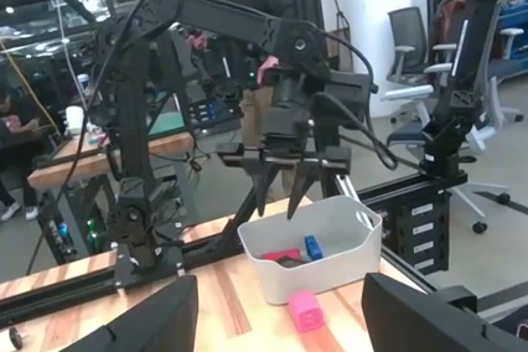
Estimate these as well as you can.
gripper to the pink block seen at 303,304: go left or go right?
Right.
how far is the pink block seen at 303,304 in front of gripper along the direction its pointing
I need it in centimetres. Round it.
36 cm.
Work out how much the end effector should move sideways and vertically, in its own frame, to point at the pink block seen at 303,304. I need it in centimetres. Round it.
Right by 6 cm, down by 22 cm.
